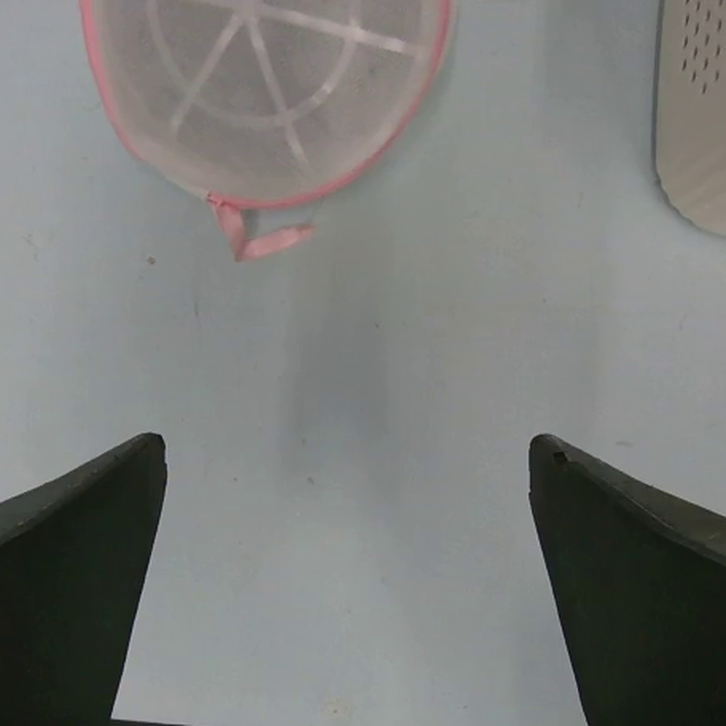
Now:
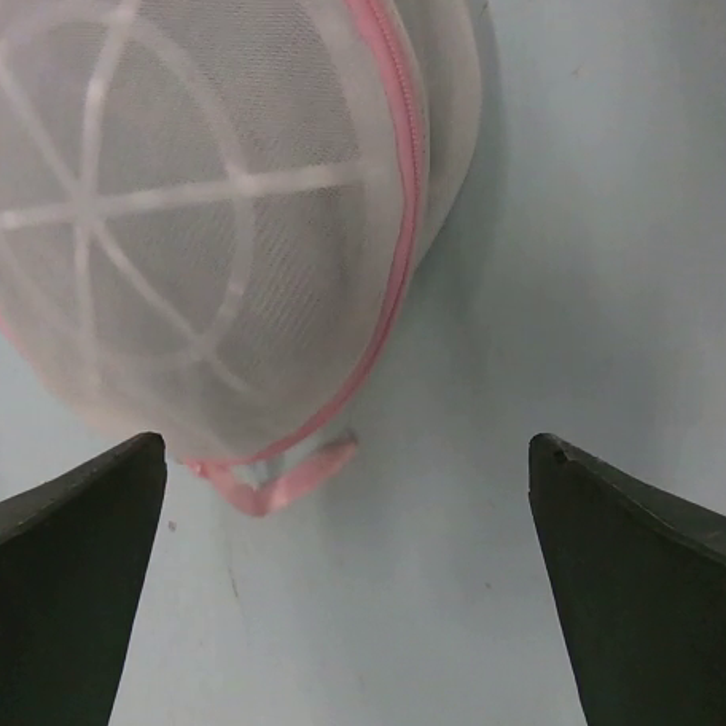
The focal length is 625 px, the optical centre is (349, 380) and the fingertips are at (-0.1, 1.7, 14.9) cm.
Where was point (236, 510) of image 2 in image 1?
[228, 247]
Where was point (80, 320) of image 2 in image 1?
[195, 78]
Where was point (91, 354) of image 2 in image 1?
[187, 103]
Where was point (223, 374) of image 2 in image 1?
[291, 139]
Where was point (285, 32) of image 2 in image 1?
out of view
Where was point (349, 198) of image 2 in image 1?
[404, 63]
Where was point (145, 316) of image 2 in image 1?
[252, 88]
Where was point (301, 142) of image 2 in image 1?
[393, 22]
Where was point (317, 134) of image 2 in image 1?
[403, 21]
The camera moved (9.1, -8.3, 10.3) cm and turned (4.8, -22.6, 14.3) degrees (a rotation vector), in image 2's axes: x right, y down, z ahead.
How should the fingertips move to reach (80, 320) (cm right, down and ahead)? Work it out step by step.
In image 1: (195, 78)
Lens distortion: small
With the camera's turn undone = (195, 78) rotated by (-4.8, 22.6, -14.3) degrees = (385, 164)
Shift in x = 385 - 80 = 305 px
Pixels from centre = 385 - 349 = 36 px
Depth = (focal length × move right - pixels from centre × move ahead) / shift = (625 × 9.1 - 36 × 10.3) / 305 = (5687.5 - 370.8) / 305 = 5316.7 / 305 = 17.4 cm
Right of the camera = (x - centre x) × depth / focal length = (80 - 349) × 17.4 / 625 = -7.5 cm
Down from the camera = (y - centre y) × depth / focal length = (320 - 380) × 17.4 / 625 = -1.7 cm
From the fingertips = (right, down, depth) - fingertips = (-7.5, -1.7, 17.4) - (-0.1, 1.7, 14.9) = (-7.4, -3.4, 2.5) cm
Is that point where the fingertips would close? no
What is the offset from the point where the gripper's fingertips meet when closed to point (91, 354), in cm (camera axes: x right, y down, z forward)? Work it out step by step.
In image 1: (187, 103)
Lens distortion: small
With the camera's turn undone = (187, 103) rotated by (-4.8, 22.6, -14.3) degrees = (384, 188)
Shift in x = 384 - 91 = 293 px
Pixels from centre = 384 - 349 = 35 px
Depth = (focal length × move right - pixels from centre × move ahead) / shift = (625 × 9.1 - 35 × 10.3) / 293 = (5687.5 - 360.5) / 293 = 5327 / 293 = 18.2 cm
Right of the camera = (x - centre x) × depth / focal length = (91 - 349) × 18.2 / 625 = -7.5 cm
Down from the camera = (y - centre y) × depth / focal length = (354 - 380) × 18.2 / 625 = -0.8 cm
From the fingertips = (right, down, depth) - fingertips = (-7.5, -0.8, 18.2) - (-0.1, 1.7, 14.9) = (-7.4, -2.5, 3.3) cm
Is that point where the fingertips would close? no
